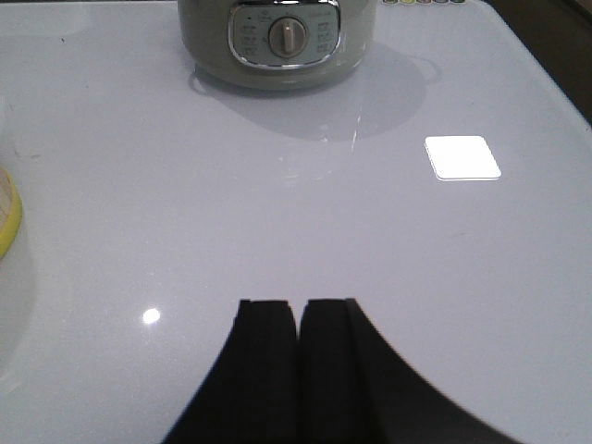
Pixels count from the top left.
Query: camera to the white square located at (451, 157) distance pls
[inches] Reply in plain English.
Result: Looks like 19.0 inches.
